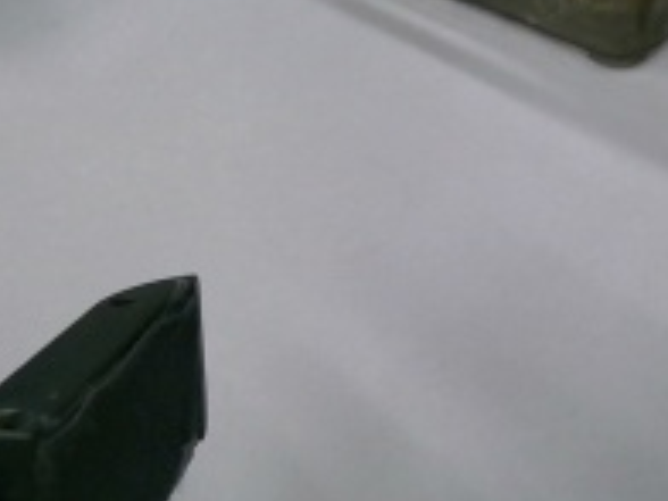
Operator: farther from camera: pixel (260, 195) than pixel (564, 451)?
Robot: yes
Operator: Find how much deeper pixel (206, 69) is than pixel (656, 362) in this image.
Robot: ~4.1 inches
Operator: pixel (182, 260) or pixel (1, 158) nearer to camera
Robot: pixel (182, 260)
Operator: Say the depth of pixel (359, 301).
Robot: ~6.8 inches
